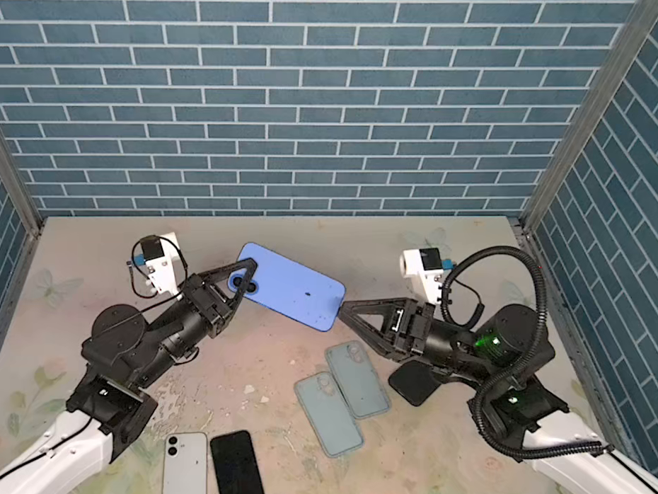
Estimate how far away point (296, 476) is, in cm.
86.4
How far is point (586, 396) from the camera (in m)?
0.98
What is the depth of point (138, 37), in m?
0.93
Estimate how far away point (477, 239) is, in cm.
123.0
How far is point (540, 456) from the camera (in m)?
0.55
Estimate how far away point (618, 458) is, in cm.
51.3
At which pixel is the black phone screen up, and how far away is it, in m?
(234, 457), 0.893 m
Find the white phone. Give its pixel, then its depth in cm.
(185, 456), 88.4 cm
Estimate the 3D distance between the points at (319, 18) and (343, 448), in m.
0.74
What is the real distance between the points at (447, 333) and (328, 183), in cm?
63.0
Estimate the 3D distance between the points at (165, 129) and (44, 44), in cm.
26.3
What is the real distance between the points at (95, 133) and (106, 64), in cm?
16.2
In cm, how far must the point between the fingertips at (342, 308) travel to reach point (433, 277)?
12.5
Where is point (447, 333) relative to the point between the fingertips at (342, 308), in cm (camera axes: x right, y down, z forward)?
12.0, 2.7, -3.4
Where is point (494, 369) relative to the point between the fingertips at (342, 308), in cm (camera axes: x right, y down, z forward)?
15.6, 6.0, -8.2
